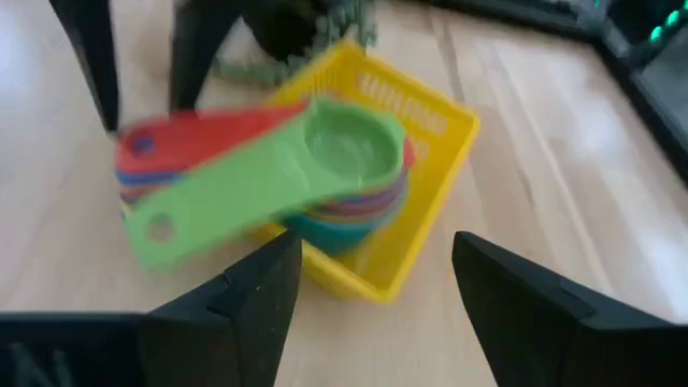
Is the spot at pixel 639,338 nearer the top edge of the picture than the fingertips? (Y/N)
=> N.
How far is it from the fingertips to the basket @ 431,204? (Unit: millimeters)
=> Estimated at 99mm.
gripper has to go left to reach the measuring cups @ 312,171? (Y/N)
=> Y
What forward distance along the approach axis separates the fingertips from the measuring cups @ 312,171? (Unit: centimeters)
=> Roughly 5.6cm.
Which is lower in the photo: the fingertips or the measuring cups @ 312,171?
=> The fingertips are lower in the photo.
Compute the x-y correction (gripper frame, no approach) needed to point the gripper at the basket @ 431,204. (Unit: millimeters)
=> Go 40mm to the right and 21mm down.
